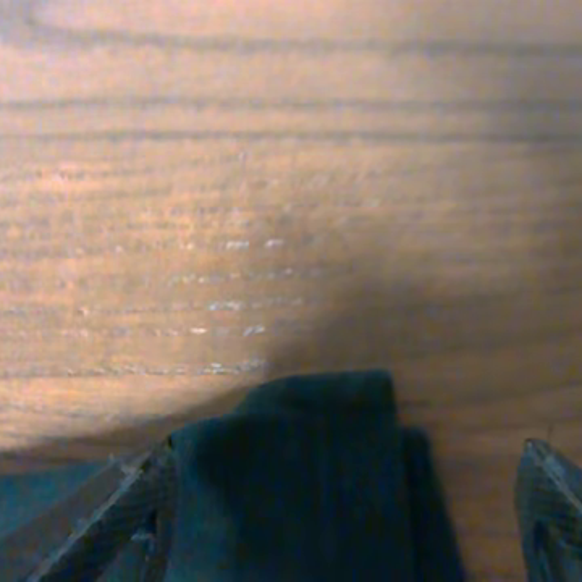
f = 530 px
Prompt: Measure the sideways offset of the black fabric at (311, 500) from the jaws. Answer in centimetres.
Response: left: 0.8

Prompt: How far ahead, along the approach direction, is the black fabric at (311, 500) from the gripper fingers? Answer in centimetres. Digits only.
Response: 1.3

